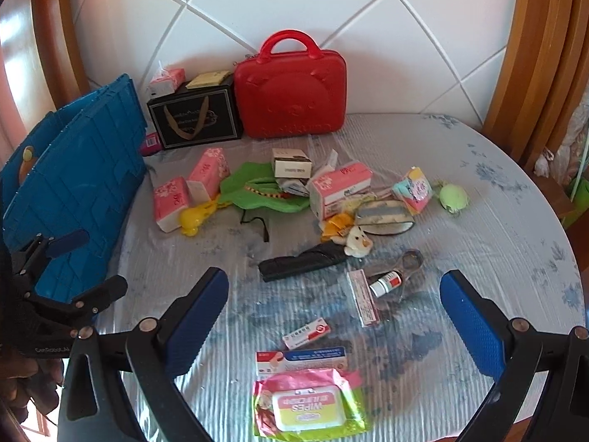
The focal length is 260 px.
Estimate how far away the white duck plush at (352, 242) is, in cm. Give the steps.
Real size ≈ 4.7 cm
Opposite edges: (344, 250), (364, 233)
Apparent size = √((364 - 344)² + (250 - 233)²) = 26 px
Depth = focal length × real size / apparent size = 260 × 4.7 / 26 = 47.0 cm
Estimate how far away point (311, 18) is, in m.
0.60
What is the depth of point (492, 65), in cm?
74.3
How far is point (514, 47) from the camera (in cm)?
58.7
